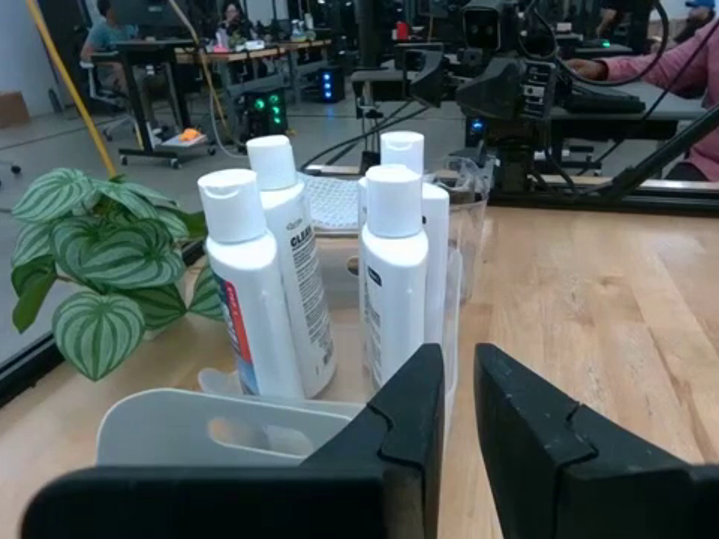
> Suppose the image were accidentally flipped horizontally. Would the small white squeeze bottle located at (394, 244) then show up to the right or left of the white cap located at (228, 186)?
left
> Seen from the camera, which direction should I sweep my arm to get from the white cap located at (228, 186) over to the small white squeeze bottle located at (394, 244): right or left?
right
